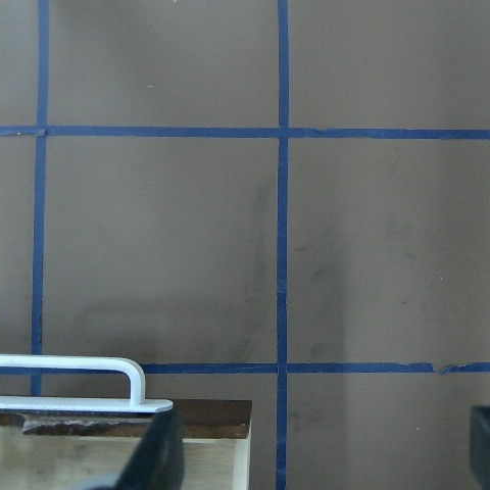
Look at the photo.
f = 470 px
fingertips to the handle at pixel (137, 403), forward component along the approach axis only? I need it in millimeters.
161

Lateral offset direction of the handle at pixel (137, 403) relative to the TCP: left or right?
left

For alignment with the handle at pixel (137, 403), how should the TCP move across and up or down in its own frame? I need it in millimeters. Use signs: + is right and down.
[-117, 66]

